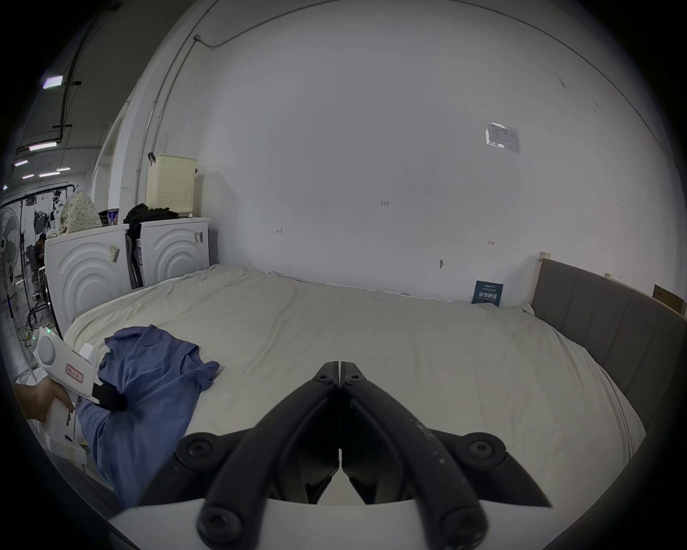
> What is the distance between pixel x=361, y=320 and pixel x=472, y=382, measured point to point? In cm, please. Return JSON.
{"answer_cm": 41.0}
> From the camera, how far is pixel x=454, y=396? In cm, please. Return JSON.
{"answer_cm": 34.5}
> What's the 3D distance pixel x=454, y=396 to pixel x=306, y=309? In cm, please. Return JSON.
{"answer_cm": 56.3}
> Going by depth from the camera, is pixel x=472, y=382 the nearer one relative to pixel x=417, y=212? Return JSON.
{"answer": true}
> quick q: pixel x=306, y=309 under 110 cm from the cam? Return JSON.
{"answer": true}
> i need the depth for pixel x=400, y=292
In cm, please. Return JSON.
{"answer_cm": 109.7}
